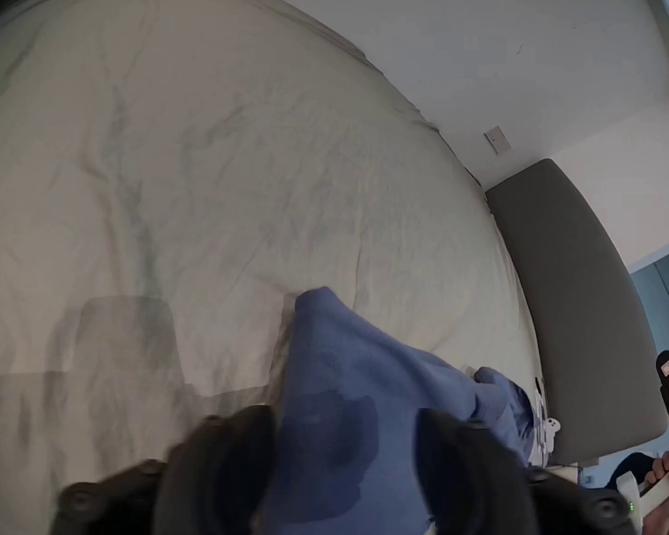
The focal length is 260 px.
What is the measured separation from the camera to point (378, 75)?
84.8cm

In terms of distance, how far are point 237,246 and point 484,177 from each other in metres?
1.617

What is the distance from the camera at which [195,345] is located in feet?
0.344

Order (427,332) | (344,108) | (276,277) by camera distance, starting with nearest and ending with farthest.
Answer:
(276,277) < (427,332) < (344,108)

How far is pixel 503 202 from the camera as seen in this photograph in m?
1.216

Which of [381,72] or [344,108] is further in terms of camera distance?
[381,72]

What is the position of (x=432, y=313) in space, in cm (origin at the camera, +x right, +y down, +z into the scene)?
(10.9, 5.0, 26.6)

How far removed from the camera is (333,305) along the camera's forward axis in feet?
0.514

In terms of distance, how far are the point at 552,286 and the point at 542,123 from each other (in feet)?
3.040

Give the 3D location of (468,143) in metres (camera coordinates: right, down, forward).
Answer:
(0.723, -0.705, 1.192)

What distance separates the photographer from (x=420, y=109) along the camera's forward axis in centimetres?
109.5

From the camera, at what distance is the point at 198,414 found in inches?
3.57

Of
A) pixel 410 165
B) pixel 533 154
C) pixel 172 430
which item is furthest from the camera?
pixel 533 154

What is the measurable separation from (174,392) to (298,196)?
161 millimetres

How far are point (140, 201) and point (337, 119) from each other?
0.298m

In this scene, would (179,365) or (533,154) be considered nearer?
(179,365)

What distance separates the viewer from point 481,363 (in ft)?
1.029

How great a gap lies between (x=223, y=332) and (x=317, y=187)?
0.153 meters

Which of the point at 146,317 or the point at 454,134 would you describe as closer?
the point at 146,317

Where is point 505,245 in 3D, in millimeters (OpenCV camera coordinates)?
(847, -133, 1092)

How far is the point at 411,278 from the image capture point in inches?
10.46

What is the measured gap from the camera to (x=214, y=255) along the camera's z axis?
0.433 feet

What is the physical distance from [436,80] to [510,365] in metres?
1.240
